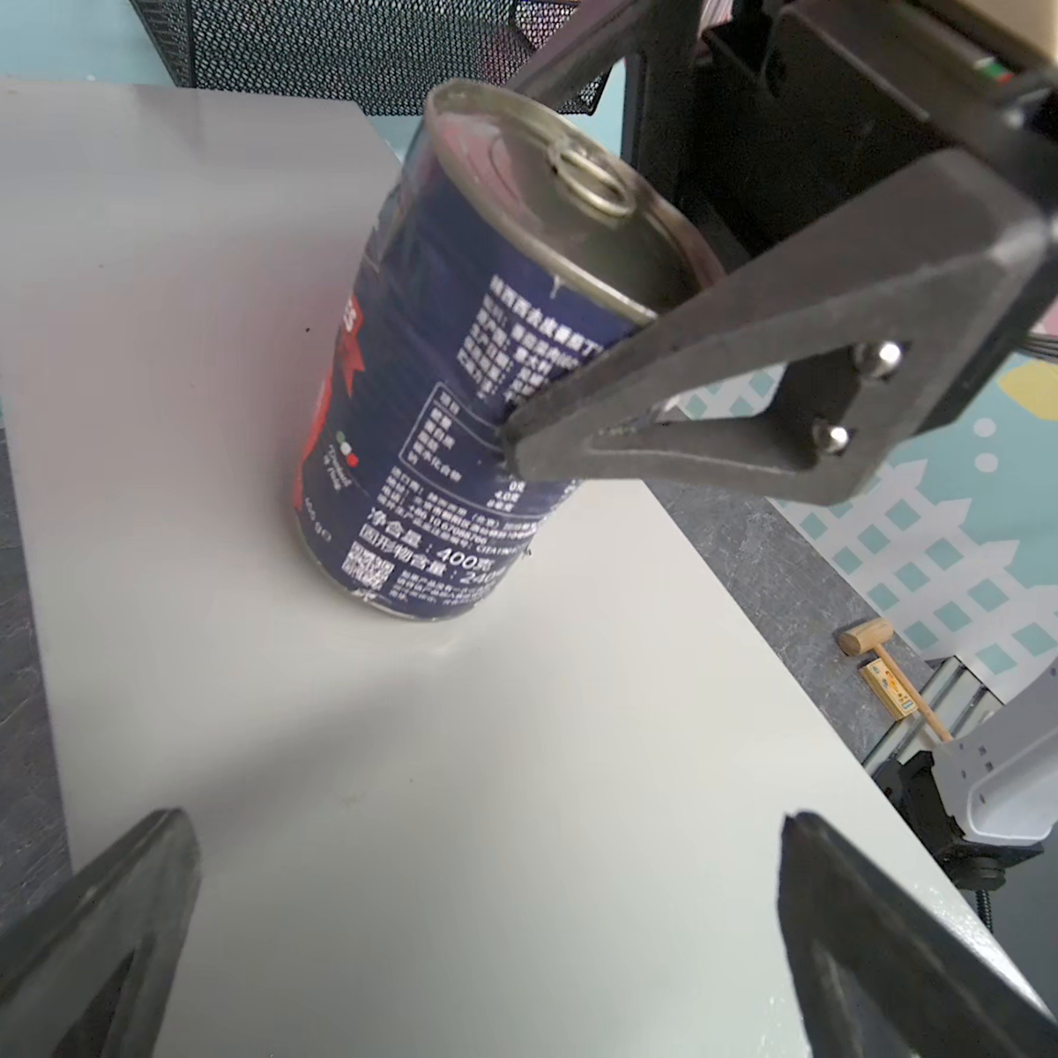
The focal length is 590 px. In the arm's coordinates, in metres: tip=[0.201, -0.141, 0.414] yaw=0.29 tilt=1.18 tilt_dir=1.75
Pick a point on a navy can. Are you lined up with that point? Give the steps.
Navy can: at (527, 255)
Where the gripper would land if lowered vertically: (414, 915)
Error right in the image ~ -0.005 m (as if seen from straight overhead; perspective puts the point's pixel right of the landing spot)
Error up in the image ~ 0.074 m
Image right, in the arm's axes = (cos(yaw), sin(yaw)) = (cos(0.29), sin(0.29)) = (0.958, 0.286)
Image up, in the arm's axes = (-sin(yaw), cos(yaw)) = (-0.286, 0.958)
Move = error right * image right + error up * image up = -0.005 * (0.958, 0.286) + 0.074 * (-0.286, 0.958) = (-0.026, 0.069) m
New position = tip + move = (0.201, -0.141) + (-0.026, 0.069) = (0.175, -0.072) m
Distance to move = sqrt((-0.026)**2 + 0.069**2) = 0.074 m
Lined up (within 0.02 m)? 0.074 >= 0.02, so no
